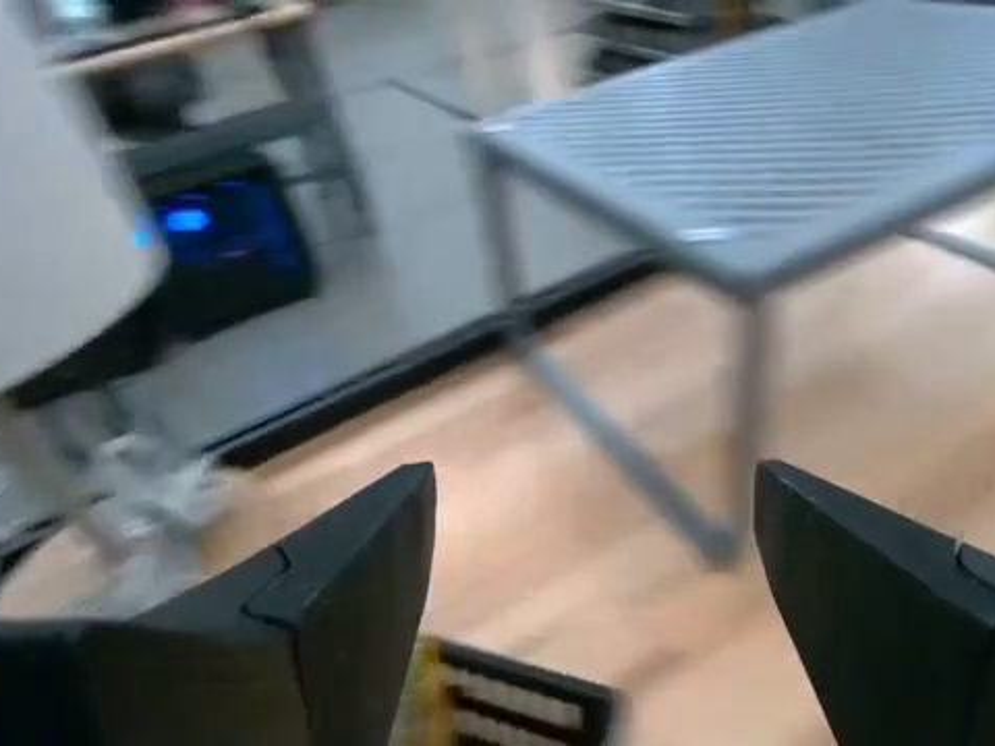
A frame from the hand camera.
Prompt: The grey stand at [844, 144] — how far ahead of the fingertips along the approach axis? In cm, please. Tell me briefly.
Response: Something like 20.0 centimetres.

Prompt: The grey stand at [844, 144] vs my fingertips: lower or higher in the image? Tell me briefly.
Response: The grey stand at [844, 144] is higher in the image.

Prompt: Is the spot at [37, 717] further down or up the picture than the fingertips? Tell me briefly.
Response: The spot at [37, 717] is further down in the picture.

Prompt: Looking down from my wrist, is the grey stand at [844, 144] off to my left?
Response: No

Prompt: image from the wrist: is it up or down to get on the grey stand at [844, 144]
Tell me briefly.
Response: In the picture, up.

